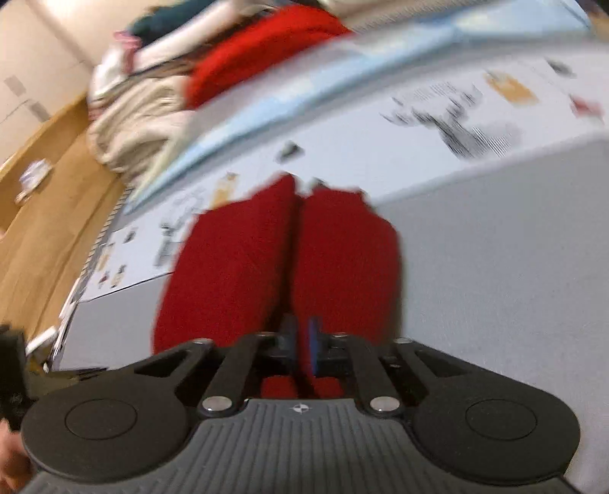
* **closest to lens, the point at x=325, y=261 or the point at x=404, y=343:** The point at x=404, y=343
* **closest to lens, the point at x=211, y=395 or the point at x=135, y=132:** The point at x=211, y=395
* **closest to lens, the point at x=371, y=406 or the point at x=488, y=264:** The point at x=371, y=406
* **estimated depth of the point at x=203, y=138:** 85 cm
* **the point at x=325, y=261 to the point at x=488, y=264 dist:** 16 cm
